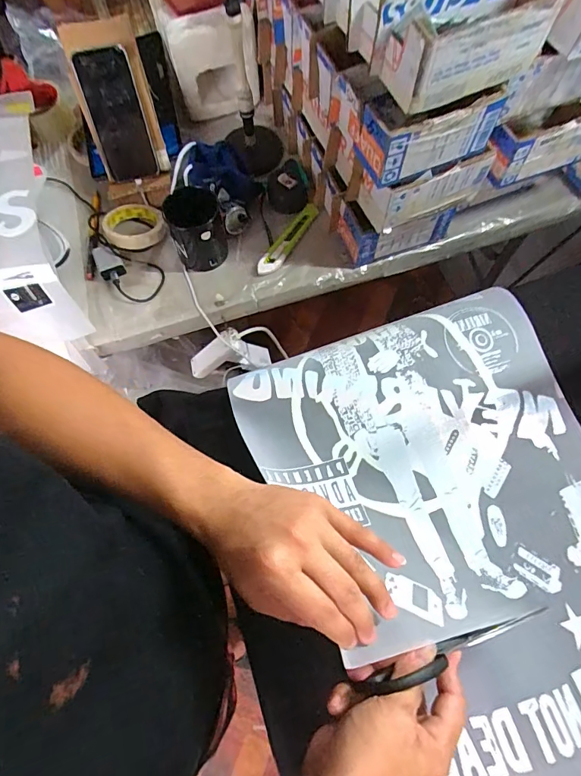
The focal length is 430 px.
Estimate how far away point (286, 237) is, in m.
0.670
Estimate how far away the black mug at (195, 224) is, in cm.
63.7
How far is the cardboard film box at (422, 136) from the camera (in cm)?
49.8
